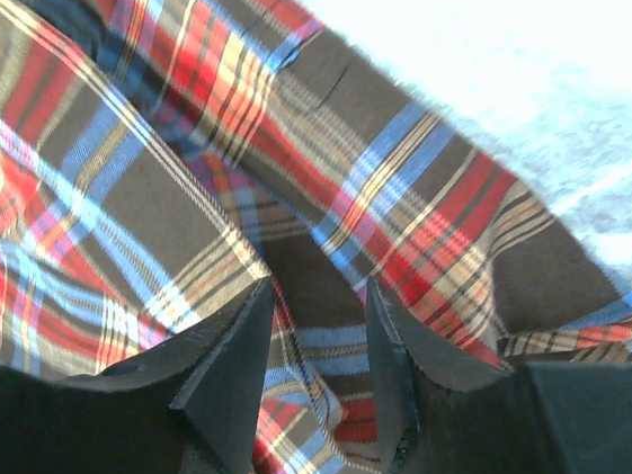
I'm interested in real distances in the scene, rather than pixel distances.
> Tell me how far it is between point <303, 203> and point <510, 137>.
3.4 in
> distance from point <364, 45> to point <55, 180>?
5.3 in
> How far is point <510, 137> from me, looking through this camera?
6.6 in
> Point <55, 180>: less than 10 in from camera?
yes
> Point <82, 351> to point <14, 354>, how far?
2.5 in
